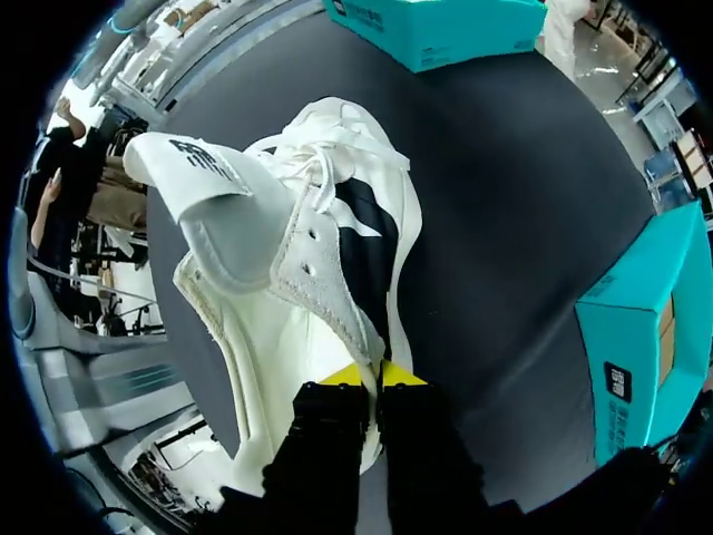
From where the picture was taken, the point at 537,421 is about 0.213 m away.
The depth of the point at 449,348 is 0.243 m.
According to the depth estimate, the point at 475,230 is 0.242 m from the camera.
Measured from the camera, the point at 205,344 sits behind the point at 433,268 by 0.060 m.
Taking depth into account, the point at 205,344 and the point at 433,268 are 0.379 m apart.
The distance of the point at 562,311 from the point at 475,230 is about 0.154 m.
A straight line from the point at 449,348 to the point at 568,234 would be 0.211 m long.
